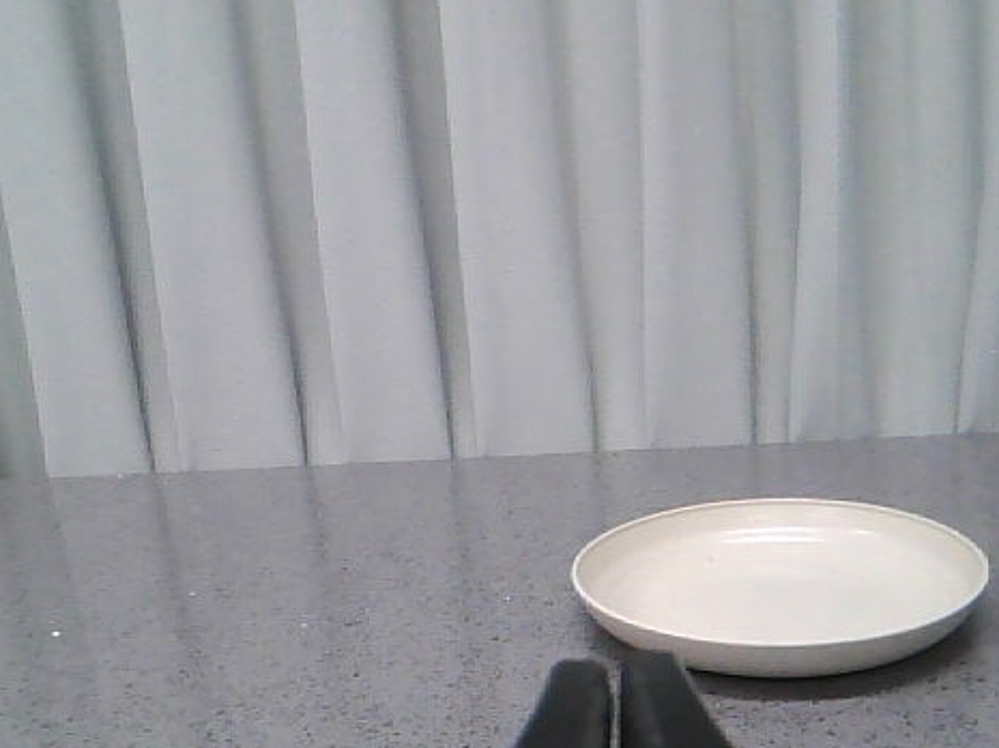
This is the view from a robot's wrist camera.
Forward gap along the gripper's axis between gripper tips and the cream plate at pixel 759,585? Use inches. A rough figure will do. 15 in or so.
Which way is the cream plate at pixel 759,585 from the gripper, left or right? Right.
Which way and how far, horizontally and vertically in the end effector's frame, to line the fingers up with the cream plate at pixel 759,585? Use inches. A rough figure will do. The gripper should go 3 in to the right and 7 in down.
